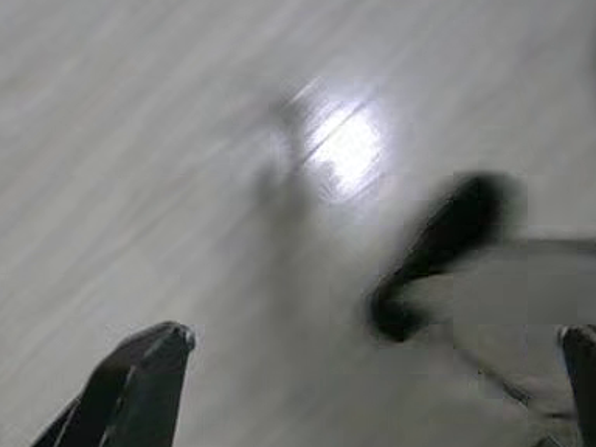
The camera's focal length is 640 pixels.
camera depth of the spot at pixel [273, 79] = 24 inches
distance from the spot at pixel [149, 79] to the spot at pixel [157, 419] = 22 inches
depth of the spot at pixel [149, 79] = 24 inches
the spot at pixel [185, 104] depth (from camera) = 24 inches
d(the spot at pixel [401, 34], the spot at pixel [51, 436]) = 23 inches
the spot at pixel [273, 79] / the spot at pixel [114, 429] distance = 22 inches
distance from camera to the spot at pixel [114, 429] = 3 inches
